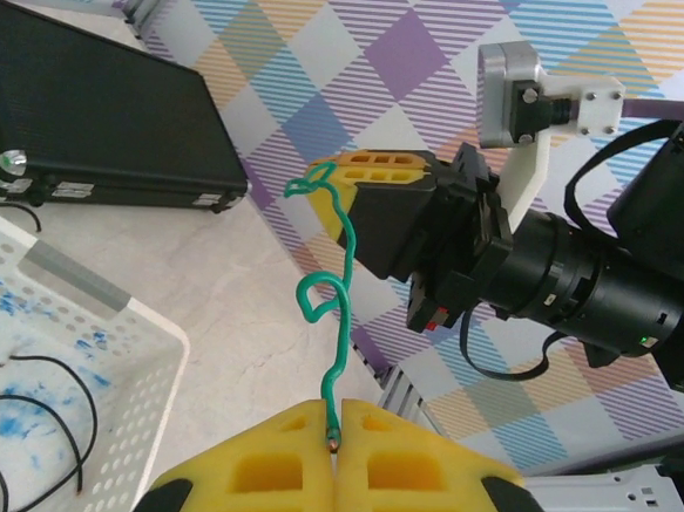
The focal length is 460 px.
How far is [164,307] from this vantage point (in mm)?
492

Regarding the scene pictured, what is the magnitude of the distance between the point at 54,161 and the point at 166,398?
9.16 inches

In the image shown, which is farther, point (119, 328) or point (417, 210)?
point (119, 328)

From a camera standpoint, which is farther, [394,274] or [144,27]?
[144,27]

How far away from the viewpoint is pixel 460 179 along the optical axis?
23.3cm

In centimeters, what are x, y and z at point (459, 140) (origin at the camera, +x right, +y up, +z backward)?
(16.5, 16.4, -65.3)

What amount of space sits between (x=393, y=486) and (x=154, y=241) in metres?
0.509

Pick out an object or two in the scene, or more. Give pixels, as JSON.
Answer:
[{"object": "dark green cable", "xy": [339, 312]}]

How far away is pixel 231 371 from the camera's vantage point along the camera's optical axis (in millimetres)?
520

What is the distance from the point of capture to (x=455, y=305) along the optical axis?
0.222m

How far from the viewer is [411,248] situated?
0.787ft

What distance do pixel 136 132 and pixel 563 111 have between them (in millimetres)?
447

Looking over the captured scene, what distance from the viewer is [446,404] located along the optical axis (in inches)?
31.43

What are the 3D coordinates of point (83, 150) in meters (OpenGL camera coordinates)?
(-0.246, 0.101, -0.430)

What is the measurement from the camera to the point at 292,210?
782mm

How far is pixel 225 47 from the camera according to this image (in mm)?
729

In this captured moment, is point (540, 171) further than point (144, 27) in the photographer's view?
No

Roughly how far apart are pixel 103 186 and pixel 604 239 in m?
0.434
